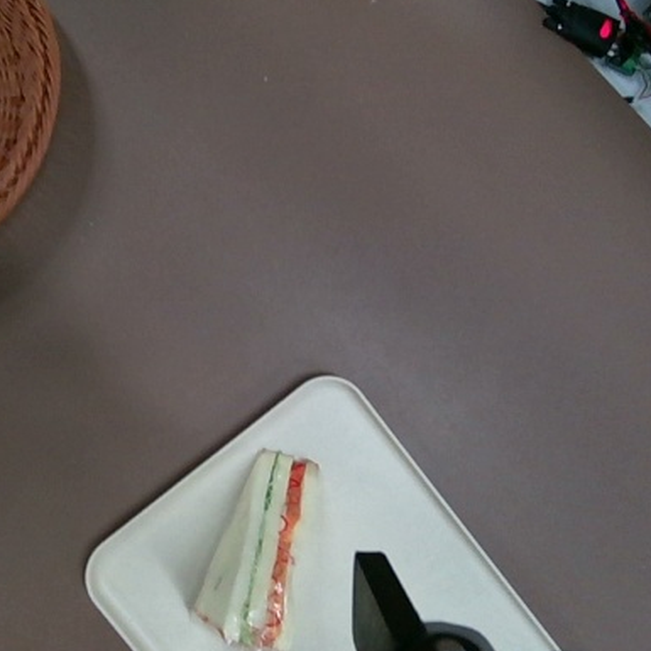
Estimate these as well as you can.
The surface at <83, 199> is 0 mm above the tabletop.
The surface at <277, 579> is 44 mm above the tabletop.
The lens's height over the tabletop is 524 mm.
